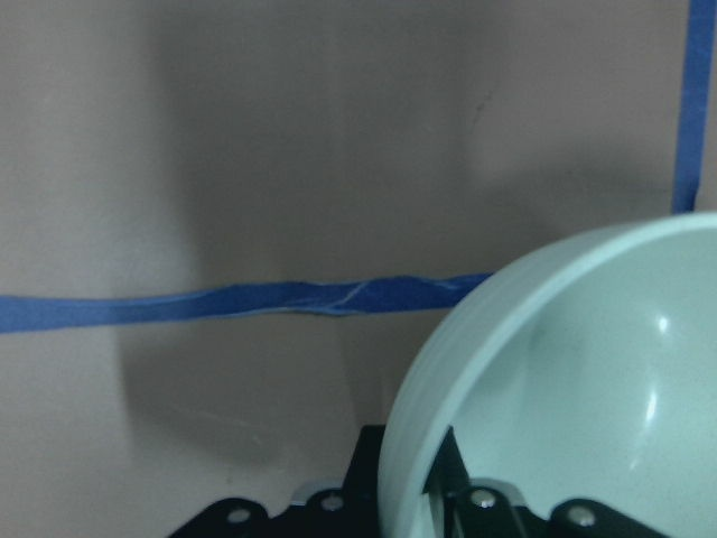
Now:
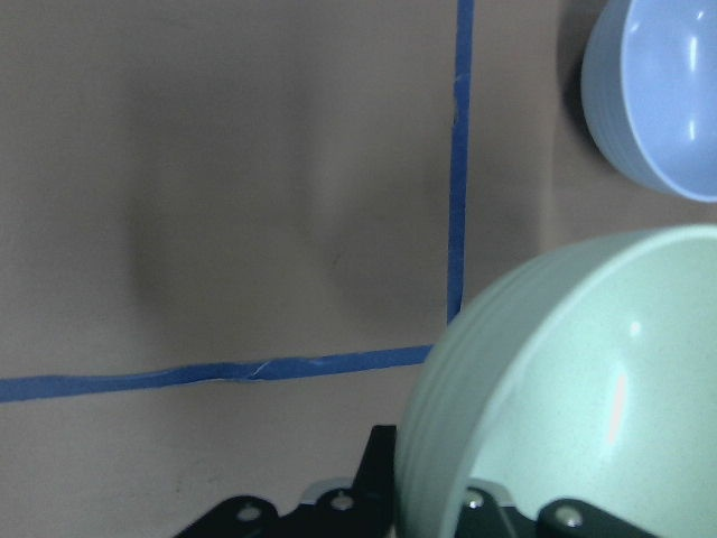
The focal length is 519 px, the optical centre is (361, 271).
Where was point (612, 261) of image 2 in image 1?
moved
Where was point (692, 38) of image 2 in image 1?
out of view
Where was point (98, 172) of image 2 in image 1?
out of view
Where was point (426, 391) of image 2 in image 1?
moved
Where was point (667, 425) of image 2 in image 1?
out of view
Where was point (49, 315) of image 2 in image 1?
out of view
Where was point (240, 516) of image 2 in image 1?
on the gripper
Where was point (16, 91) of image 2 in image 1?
out of view
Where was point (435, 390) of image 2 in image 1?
moved
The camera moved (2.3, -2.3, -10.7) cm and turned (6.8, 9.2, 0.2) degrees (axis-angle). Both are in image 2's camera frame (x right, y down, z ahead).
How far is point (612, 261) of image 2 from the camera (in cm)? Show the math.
Same point in image 1: it moved, so can't triangulate
Depth by eye ≈ 11.3 cm
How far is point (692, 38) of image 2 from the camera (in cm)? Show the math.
Same point in image 1: out of view, so can't triangulate
Depth by eye ≈ 30.4 cm
